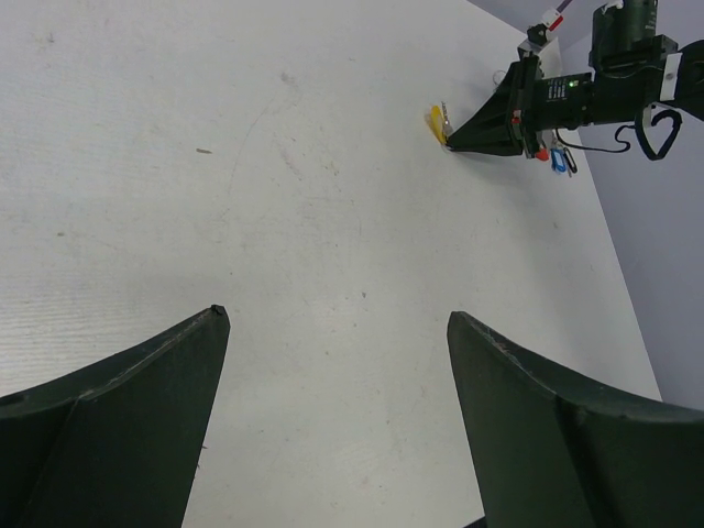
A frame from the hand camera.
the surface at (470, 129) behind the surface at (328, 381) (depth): 6.7 inches
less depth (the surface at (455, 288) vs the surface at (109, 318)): the surface at (109, 318)
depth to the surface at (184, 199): 12.8 inches
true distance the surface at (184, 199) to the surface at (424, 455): 11.8 inches
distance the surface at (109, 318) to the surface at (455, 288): 13.3 inches
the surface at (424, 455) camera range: 15.3 inches
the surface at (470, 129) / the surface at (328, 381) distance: 13.9 inches
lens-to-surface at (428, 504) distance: 14.9 inches
